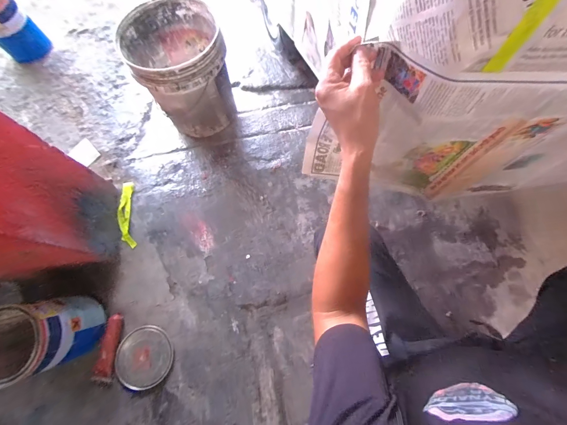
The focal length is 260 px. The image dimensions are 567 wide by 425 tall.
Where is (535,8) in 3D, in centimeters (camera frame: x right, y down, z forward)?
(21.7, -17.5, 22.6)

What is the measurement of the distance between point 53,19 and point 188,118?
86.1cm

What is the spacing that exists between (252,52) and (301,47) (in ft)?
1.856

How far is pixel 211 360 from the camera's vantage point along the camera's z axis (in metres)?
0.726

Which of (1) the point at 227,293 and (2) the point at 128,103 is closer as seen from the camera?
(1) the point at 227,293

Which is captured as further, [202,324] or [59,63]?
[59,63]

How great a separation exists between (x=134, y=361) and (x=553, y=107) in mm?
976

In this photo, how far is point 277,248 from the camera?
32.47 inches

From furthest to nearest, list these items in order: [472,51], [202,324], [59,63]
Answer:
[59,63] > [202,324] > [472,51]

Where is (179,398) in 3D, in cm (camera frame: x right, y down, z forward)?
(-27.4, 49.1, 69.1)

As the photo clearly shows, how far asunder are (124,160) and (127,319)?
0.530m

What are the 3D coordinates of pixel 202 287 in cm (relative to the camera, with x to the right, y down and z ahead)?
(-24.2, 22.5, 78.8)

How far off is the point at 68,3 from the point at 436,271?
179.6 cm

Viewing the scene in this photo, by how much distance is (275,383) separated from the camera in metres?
0.729

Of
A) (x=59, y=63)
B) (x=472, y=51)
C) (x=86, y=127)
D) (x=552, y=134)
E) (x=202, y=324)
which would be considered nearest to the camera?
(x=472, y=51)

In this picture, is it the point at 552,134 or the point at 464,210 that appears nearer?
the point at 552,134

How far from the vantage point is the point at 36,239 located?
54.4 centimetres

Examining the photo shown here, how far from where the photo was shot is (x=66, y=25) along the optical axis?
1.108 m

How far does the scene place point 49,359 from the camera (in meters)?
0.591

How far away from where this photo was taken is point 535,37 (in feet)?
0.808

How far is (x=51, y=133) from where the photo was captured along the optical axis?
94.3 centimetres

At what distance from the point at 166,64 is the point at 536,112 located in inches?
39.40

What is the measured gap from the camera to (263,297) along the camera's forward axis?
2.597 feet
